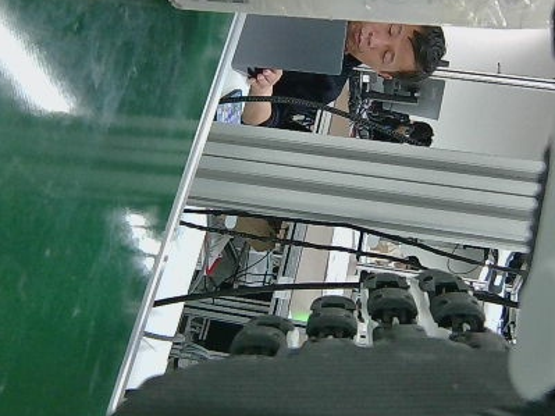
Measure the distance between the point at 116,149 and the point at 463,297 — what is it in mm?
128

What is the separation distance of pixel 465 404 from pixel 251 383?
31 millimetres

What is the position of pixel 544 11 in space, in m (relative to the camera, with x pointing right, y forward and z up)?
(0.093, 0.215, 0.068)

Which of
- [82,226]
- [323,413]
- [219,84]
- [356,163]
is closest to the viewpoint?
[323,413]

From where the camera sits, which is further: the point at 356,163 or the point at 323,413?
the point at 356,163

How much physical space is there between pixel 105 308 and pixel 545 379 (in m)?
0.197

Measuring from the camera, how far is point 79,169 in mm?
208

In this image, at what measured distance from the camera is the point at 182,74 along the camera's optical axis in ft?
0.945

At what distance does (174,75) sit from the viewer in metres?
0.278

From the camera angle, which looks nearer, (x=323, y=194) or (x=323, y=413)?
(x=323, y=413)

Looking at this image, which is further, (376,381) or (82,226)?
(82,226)

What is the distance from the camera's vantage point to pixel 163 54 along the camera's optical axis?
262 mm

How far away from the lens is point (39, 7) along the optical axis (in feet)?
0.555

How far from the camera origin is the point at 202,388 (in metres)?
0.096

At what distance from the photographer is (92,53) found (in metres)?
0.202

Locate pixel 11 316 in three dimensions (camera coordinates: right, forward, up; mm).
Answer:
(-72, 184, -29)

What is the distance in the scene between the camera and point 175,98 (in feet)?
0.936

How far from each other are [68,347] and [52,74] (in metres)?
0.093

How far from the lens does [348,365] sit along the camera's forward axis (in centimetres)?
10.0

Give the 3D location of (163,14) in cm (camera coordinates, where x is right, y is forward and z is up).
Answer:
(-4.5, 25.4, 7.6)

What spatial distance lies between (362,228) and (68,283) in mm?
272

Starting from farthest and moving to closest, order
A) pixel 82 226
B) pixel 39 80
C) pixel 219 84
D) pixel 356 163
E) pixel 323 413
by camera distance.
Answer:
1. pixel 356 163
2. pixel 219 84
3. pixel 82 226
4. pixel 39 80
5. pixel 323 413

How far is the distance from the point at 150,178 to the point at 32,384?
0.096m
